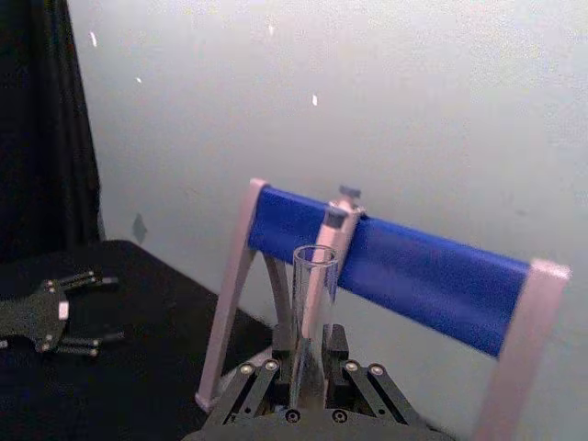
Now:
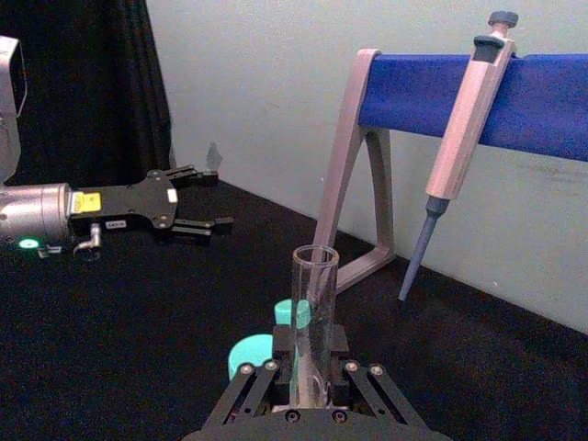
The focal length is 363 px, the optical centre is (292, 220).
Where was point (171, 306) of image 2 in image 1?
[59, 415]
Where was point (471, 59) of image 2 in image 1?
[324, 222]
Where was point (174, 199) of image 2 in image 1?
[64, 315]
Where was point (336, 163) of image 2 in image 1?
[228, 278]
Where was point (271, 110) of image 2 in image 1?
[192, 195]
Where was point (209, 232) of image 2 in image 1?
[95, 352]
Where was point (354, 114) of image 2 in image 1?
[244, 236]
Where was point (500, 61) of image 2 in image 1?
[346, 226]
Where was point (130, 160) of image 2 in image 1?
[52, 223]
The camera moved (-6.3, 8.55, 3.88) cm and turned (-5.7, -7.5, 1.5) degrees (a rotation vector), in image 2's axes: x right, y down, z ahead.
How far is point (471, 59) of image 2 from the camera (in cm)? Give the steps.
Same point in image 1: (324, 222)
Lens distortion: small
With the camera's turn undone = (324, 222) rotated by (5.7, 7.5, -1.5) degrees = (373, 184)
Shift in y = 184 − 59 = 125 px
Pixels from centre = 184 − 220 = -36 px
Depth = (focal length × move down − pixels from centre × move ahead) ÷ shift = (363 × 8.55 − (-36) × 3.88) ÷ 125 = (3103.65 − (-139.68)) ÷ 125 = 3243.33 ÷ 125 = 25.9 cm
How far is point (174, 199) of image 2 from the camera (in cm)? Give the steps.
Same point in image 1: (64, 315)
Lens distortion: small
With the camera's turn undone = (64, 315) rotated by (5.7, 7.5, -1.5) degrees = (131, 277)
Shift in y = 277 − 199 = 78 px
Pixels from centre = 277 − 220 = 57 px
Depth = (focal length × move down − pixels from centre × move ahead) ÷ shift = (363 × 8.55 − 57 × 3.88) ÷ 78 = (3103.65 − 221.16) ÷ 78 = 2882.49 ÷ 78 = 37.0 cm
